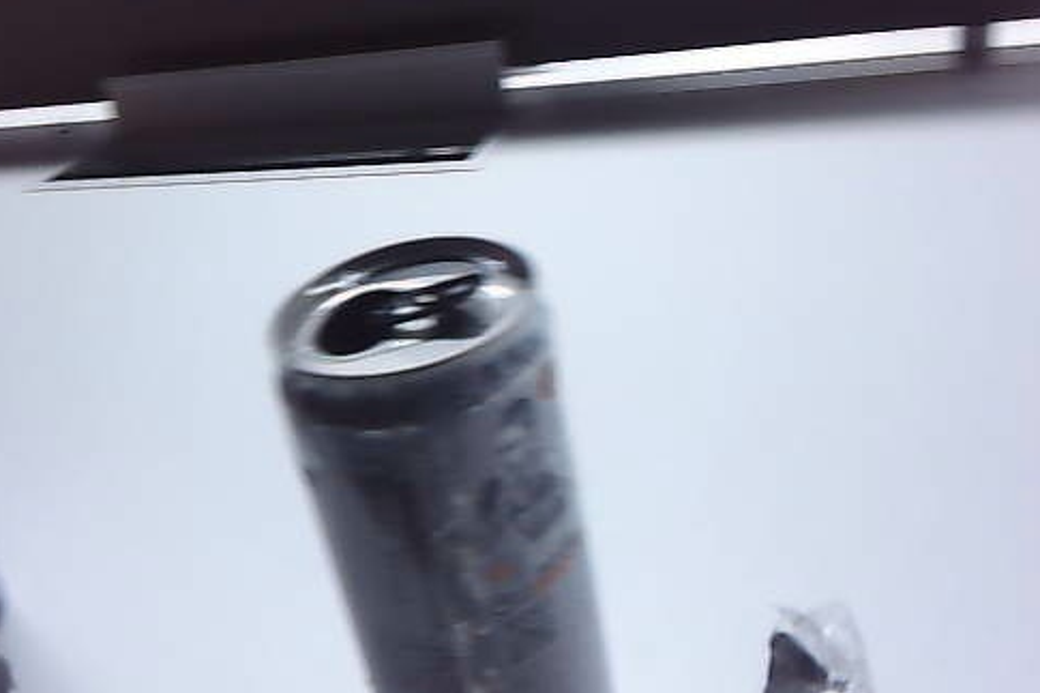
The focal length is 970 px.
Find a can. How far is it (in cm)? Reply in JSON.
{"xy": [417, 361], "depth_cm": 17.4}
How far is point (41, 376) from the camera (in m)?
0.505
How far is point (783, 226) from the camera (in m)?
0.489
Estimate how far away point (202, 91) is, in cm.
78.8
